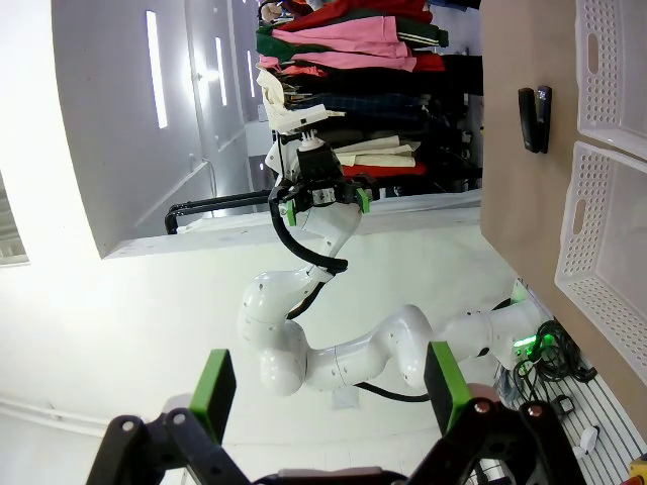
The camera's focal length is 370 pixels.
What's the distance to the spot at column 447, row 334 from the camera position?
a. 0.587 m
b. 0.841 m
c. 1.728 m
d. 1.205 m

b

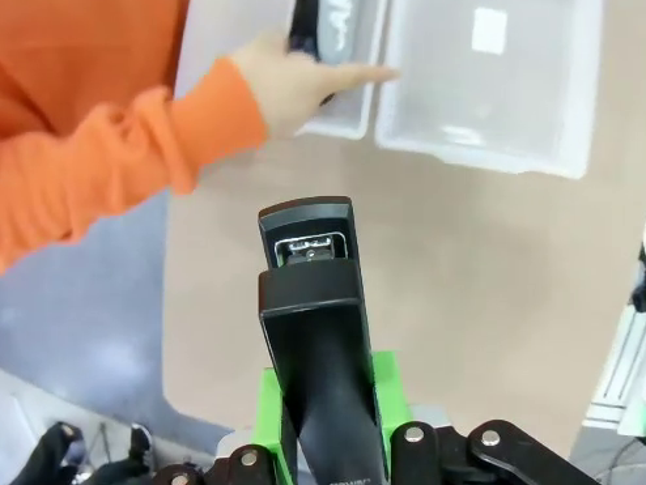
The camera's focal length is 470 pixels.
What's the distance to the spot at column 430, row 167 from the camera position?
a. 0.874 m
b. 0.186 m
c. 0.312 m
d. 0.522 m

d

